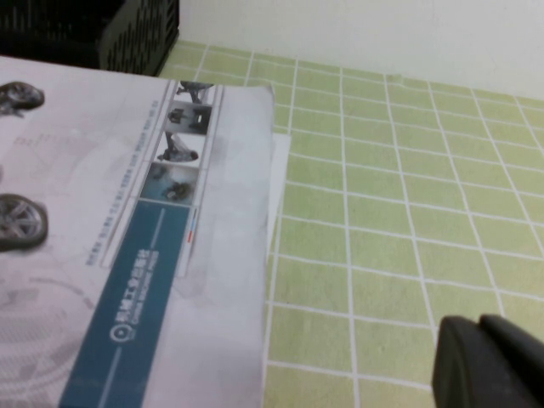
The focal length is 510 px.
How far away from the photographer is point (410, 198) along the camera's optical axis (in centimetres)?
33.9

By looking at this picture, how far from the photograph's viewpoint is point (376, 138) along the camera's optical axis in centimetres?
38.5

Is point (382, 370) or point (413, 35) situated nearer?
point (382, 370)

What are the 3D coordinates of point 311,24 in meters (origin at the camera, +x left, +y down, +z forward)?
(-0.040, -0.160, 0.443)

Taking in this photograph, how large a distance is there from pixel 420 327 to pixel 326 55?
10.99 inches

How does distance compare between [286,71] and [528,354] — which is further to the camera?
[286,71]

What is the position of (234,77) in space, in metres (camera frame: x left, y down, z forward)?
(0.025, -0.108, 0.419)

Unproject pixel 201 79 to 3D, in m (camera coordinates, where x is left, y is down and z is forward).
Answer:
(0.050, -0.104, 0.409)

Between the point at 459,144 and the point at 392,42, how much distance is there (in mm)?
116

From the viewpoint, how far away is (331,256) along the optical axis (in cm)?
28.9

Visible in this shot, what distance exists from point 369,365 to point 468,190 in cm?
16.8

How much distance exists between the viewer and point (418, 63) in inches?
18.10

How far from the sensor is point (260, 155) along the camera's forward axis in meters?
0.21

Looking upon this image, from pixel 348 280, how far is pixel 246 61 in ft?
0.79

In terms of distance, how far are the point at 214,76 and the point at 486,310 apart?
26.5 centimetres

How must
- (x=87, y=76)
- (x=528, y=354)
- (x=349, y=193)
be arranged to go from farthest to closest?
(x=349, y=193) → (x=87, y=76) → (x=528, y=354)

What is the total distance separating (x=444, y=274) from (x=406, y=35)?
0.793ft

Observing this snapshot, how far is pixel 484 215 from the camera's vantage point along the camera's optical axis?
337mm

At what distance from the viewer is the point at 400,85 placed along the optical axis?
452mm

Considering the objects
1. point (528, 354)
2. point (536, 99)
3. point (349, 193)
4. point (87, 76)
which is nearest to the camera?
point (528, 354)

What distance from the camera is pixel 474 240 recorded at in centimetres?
31.8

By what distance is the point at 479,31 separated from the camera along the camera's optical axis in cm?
44.0
